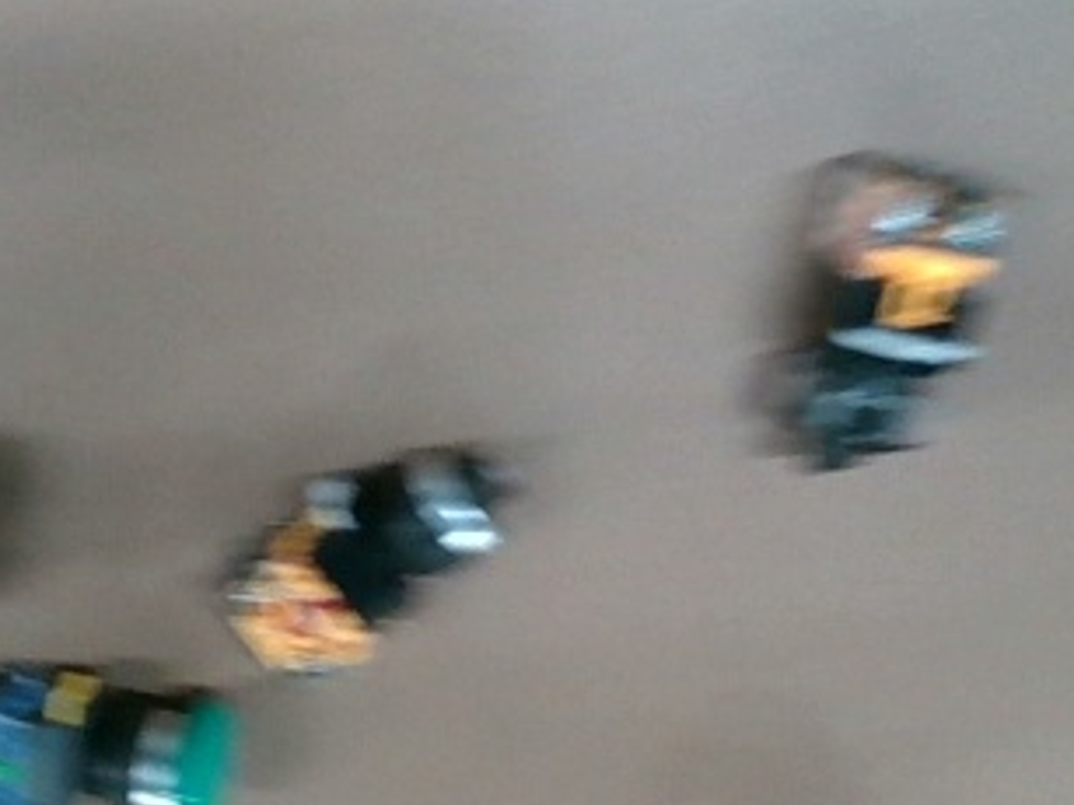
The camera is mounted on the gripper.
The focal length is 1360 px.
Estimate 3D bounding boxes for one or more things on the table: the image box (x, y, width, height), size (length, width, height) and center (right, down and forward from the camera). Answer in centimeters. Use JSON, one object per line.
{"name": "black toy figure", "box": [787, 154, 217, 315], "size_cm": [7.4, 3.5, 3.7], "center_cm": [8.2, -2.1, 34.0]}
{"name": "black toy figure", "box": [227, 448, 280, 224], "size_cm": [7.6, 4.0, 2.8], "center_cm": [-4.5, 3.6, 35.1]}

